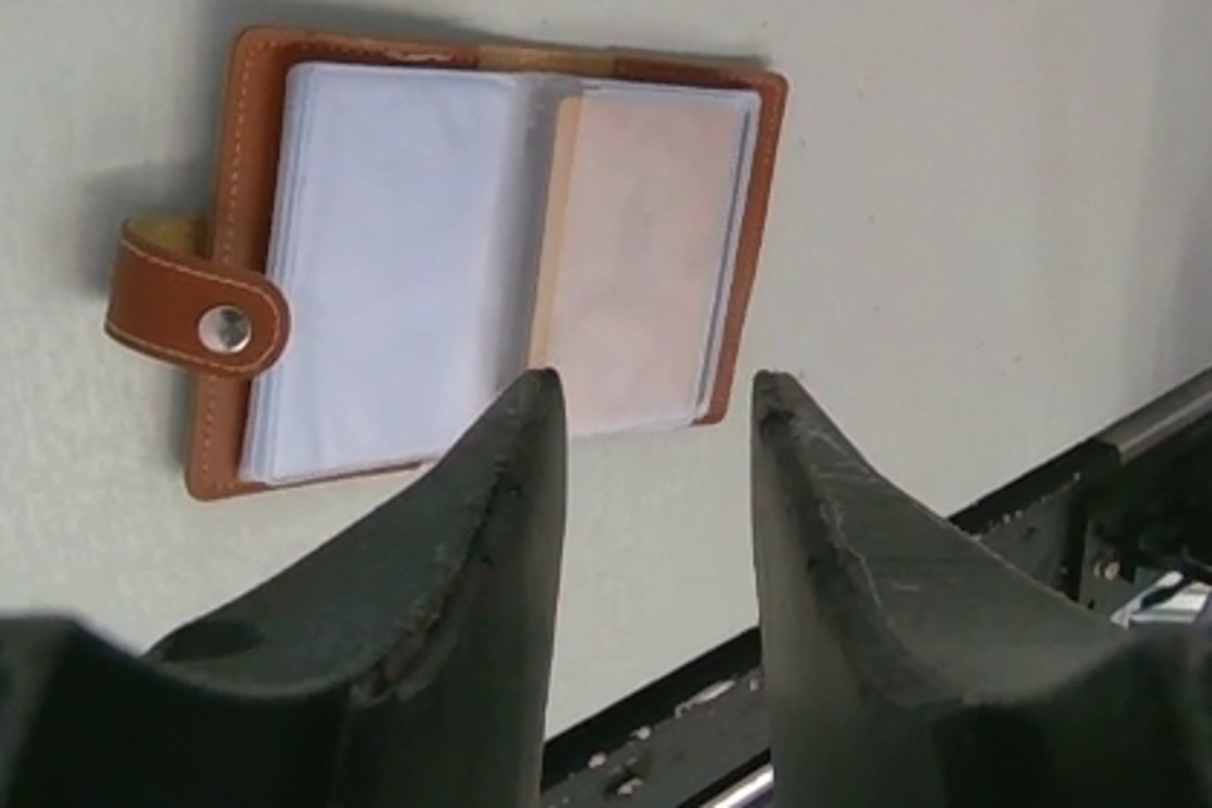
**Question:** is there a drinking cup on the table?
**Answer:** No, there's no cup in view.

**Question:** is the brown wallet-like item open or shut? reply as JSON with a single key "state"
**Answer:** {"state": "open"}

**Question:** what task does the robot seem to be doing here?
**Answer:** It seems to be handling a small brown card holder and the card in its sleeve.

**Question:** How much does the tan-orange card @ (644,258) measure along its longest side?
**Answer:** That's around 9.4 cm.

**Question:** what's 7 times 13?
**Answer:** 7 times 13 is 91.

